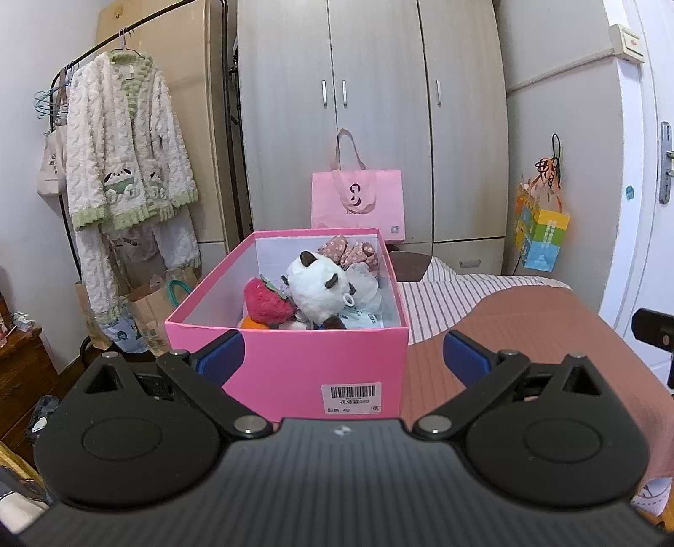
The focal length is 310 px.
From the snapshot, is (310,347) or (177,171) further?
(177,171)

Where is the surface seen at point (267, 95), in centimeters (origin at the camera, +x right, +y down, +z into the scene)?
(-26.9, -60.6, 102.3)

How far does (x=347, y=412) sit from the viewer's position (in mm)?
256

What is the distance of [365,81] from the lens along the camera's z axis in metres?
1.017

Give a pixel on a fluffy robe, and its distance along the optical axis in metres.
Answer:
(127,168), 0.837 metres

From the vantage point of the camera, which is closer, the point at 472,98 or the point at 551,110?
the point at 551,110

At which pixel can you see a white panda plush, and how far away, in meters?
(316, 290), 0.349 meters

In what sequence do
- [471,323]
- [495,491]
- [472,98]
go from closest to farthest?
[495,491] → [471,323] → [472,98]

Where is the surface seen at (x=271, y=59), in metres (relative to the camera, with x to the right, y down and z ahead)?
(-0.253, -0.742, 0.974)

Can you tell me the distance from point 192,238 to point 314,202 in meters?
0.614

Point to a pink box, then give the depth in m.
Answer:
(295,370), 0.239 m

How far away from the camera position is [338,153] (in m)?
1.106

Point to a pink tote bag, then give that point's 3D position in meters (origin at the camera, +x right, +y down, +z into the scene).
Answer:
(358,202), at (0.063, -0.195, 1.058)

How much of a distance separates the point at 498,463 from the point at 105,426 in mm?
83

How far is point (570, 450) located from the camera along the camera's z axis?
0.042 metres

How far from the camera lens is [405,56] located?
981 millimetres

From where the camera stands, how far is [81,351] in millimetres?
1143

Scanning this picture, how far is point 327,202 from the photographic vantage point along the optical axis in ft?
3.497

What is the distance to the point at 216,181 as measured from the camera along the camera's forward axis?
4.046 ft

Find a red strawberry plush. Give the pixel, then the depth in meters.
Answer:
[268,301], 0.363 meters

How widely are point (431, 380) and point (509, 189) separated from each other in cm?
115.2

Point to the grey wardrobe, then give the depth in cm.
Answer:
(371,105), 104.8 cm

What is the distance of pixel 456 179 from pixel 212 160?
1.002 meters
